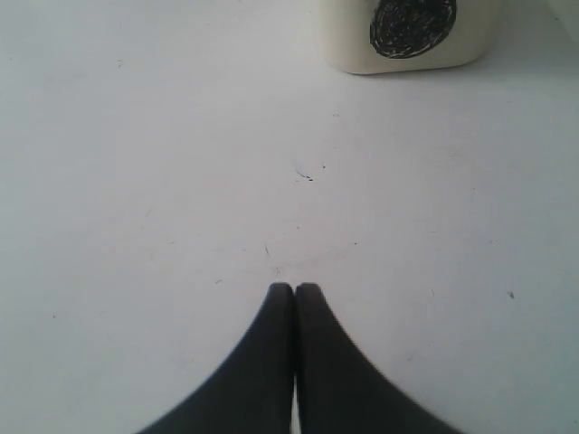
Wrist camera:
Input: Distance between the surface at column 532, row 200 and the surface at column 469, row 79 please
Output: about 5.8 in
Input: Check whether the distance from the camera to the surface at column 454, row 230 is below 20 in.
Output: yes
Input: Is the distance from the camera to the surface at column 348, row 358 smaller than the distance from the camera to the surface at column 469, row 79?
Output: yes
